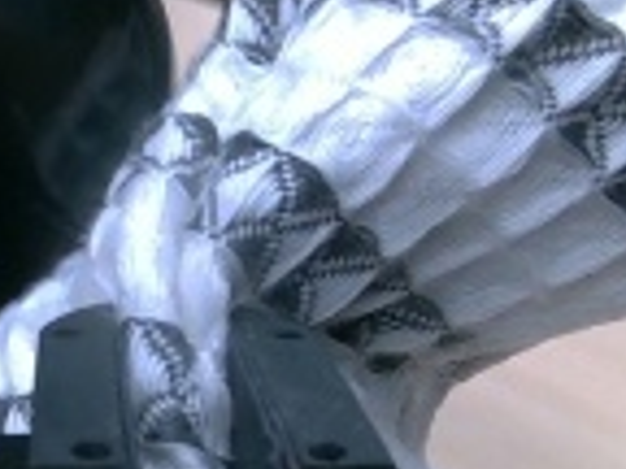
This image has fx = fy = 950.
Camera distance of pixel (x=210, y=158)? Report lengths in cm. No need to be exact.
Estimated at 11 cm.
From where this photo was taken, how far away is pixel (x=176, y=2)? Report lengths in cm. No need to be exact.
61 cm.
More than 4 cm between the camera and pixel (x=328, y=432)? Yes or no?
yes
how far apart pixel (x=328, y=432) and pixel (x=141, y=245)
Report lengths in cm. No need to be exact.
3 cm
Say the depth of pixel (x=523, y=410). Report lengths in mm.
The camera is 358 mm from pixel (x=523, y=410).
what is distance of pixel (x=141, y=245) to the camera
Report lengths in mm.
The camera is 101 mm from pixel (x=141, y=245).
